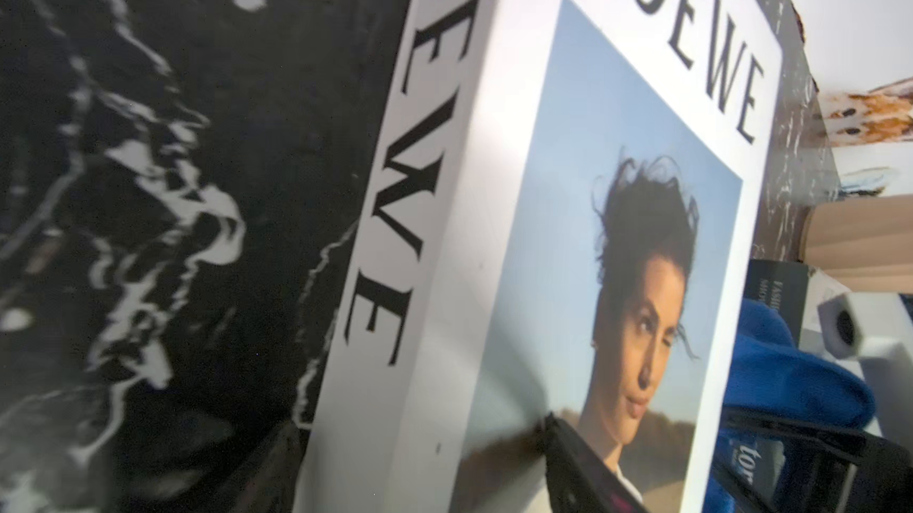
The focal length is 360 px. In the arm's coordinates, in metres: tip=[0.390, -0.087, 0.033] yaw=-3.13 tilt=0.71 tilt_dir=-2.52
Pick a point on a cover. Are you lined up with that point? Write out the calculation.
Cover: pixel (575, 235)
Spot straight below the gripper: (426, 439)
Error right in the picture ≈ 0.035 m
Error up in the picture ≈ 0.052 m
Picture right, in the arm's axes = (cos(yaw), sin(yaw)) = (cos(-3.13), sin(-3.13)) = (-1.000, -0.012)
Picture up, in the arm's axes = (-sin(yaw), cos(yaw)) = (0.012, -1.000)
Move = error right · picture right + error up · picture up = 0.035 · (-1.000, -0.012) + 0.052 · (0.012, -1.000) = (-0.034, -0.052) m
Target = tip + move = (0.390, -0.087) + (-0.034, -0.052) = (0.356, -0.139) m
Distance to move = √((-0.034)² + (-0.052)²) = 0.062 m
Lined up (within 0.02 m)? 0.062 ≥ 0.02, so no
